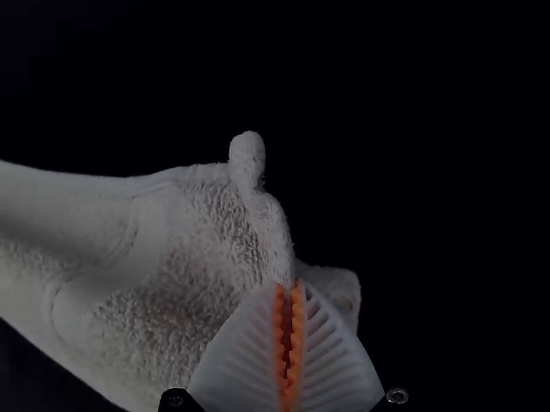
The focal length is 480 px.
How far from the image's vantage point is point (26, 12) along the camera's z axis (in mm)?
398

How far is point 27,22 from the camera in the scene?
15.16 inches
